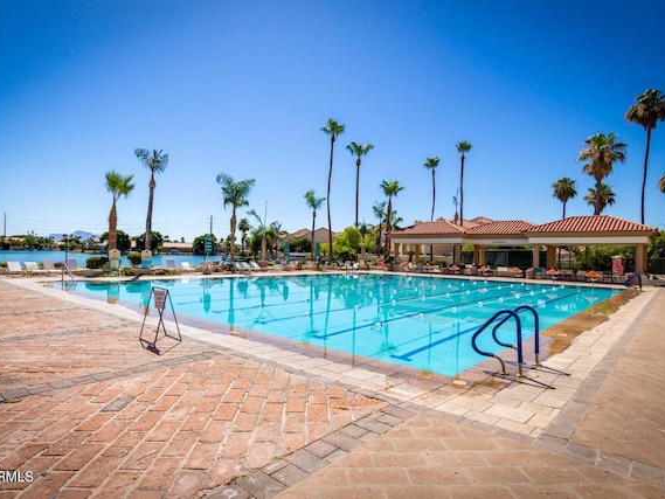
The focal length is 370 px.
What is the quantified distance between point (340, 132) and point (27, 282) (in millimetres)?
28181

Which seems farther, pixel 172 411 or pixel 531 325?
pixel 531 325

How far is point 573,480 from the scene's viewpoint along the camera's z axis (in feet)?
8.87

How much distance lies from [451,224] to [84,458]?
32953 millimetres

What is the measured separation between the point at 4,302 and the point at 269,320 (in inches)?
309

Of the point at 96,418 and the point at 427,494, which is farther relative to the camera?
the point at 96,418

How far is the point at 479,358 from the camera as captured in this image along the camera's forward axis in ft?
25.3

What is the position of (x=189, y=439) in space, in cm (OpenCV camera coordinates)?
(-123, 165, 317)

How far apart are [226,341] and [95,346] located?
219 cm

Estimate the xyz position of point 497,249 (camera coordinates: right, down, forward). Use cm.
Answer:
(1651, 2, 3760)

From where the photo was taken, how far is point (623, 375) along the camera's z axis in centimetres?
535

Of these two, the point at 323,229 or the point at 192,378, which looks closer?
the point at 192,378

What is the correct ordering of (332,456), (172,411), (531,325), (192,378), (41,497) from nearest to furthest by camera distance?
(41,497) → (332,456) → (172,411) → (192,378) → (531,325)

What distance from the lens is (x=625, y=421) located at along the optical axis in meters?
3.77

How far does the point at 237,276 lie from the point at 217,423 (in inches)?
802

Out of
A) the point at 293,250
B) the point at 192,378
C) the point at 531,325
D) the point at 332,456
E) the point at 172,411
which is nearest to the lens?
the point at 332,456

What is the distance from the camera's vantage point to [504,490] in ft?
8.40

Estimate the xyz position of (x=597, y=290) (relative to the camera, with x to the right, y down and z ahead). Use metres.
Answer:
(14.39, 2.23, 20.48)

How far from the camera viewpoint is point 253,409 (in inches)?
153

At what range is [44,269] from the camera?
2170 centimetres

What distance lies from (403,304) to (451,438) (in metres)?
12.0

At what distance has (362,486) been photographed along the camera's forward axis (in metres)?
2.57

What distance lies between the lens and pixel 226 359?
19.0ft
